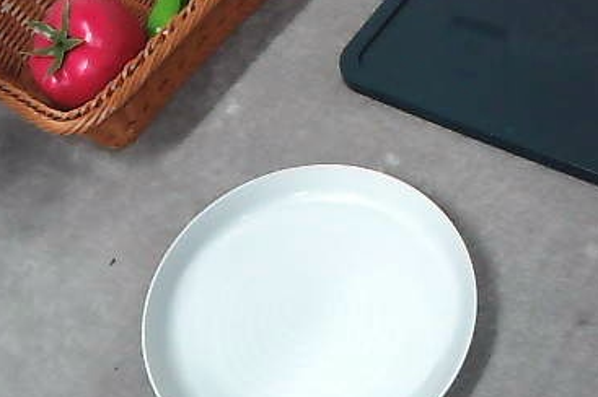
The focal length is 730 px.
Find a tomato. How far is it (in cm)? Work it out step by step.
Pixel: (83, 46)
Edges: (37, 87), (122, 1)
Span in the image = √((122 − 37)² + (87 − 1)²) = 121 px
True span ≈ 8.2 cm
Depth = focal length × true span / span in the image = 730 × 8.2 / 121 = 49.5 cm
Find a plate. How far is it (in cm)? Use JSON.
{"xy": [310, 314], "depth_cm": 40.8}
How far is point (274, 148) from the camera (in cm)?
47.8
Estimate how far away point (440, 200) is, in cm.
42.1
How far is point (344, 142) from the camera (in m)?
0.462
